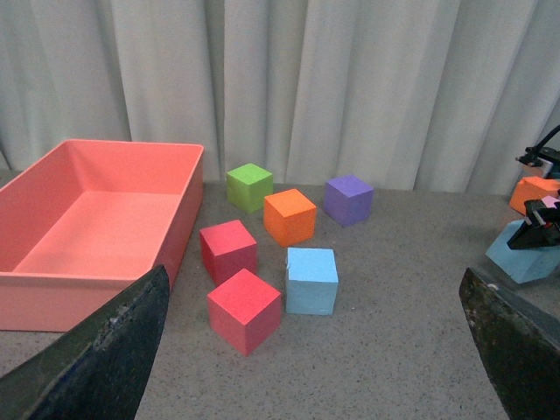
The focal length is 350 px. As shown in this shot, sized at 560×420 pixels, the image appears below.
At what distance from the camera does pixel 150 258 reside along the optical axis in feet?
1.690

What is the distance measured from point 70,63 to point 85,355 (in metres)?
0.675

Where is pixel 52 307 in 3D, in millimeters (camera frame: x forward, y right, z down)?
(367, -240, 98)

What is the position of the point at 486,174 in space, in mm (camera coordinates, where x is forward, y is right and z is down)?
(728, 436, -85)

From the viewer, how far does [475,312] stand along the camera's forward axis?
0.301ft

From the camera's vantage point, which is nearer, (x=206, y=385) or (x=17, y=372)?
(x=17, y=372)

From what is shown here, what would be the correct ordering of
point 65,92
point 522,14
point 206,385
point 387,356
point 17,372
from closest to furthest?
point 17,372
point 206,385
point 387,356
point 522,14
point 65,92

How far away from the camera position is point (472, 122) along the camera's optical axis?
0.641m

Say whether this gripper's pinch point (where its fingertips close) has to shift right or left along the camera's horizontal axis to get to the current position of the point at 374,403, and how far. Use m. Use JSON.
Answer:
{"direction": "right", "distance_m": 0.087}

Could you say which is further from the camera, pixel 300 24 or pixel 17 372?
pixel 300 24

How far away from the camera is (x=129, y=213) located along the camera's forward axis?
0.608 meters

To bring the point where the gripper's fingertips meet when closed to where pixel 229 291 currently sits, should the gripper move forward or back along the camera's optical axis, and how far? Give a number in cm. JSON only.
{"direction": "forward", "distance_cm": 28.7}

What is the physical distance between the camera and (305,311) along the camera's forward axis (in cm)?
44.0

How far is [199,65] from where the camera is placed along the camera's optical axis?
0.597 m

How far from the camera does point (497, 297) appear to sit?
0.274ft

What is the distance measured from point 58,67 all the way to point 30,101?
0.365 ft

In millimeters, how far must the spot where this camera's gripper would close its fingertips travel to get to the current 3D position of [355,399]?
313

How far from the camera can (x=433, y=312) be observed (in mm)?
456

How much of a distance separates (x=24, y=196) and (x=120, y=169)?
0.553 ft

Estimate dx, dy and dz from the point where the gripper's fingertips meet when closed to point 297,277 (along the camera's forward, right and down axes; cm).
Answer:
(30.9, 1.0, 5.5)

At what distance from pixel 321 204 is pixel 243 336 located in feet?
1.161

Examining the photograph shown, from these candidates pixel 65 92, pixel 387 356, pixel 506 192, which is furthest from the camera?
pixel 506 192

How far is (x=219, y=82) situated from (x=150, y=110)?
140 mm

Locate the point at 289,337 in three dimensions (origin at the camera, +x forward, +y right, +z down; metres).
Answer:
(0.413, 0.012, 0.145)

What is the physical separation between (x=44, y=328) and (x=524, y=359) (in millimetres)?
461

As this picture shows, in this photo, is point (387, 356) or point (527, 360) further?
point (387, 356)

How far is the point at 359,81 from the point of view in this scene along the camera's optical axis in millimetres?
622
